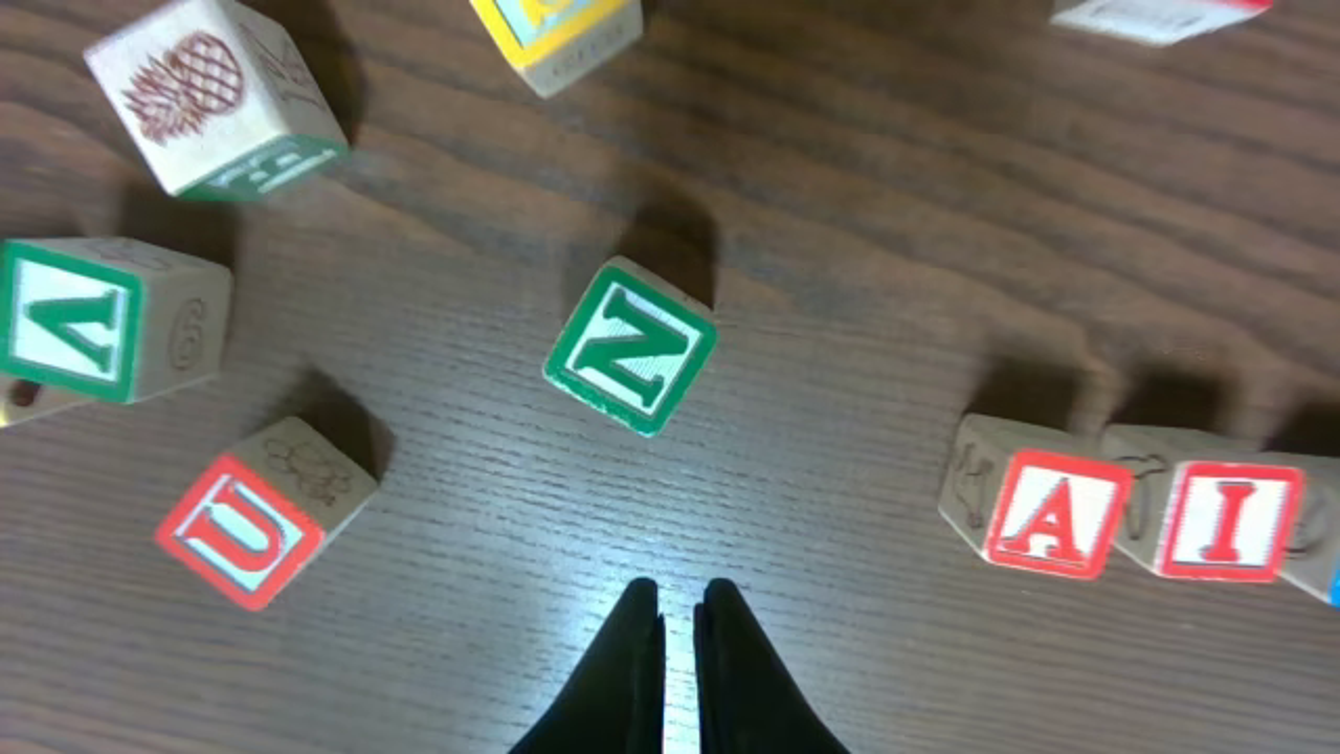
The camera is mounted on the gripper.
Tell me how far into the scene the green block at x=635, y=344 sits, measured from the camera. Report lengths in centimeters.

The green block at x=635, y=344 sits about 14.8 cm away.

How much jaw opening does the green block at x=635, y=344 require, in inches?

About 1.2 in across.

